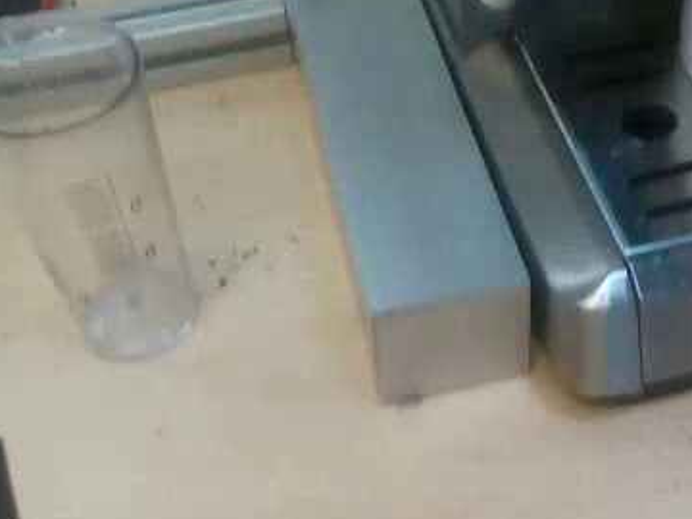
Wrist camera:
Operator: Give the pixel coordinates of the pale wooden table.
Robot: (287, 502)
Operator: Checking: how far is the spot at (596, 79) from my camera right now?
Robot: about 15.4 inches
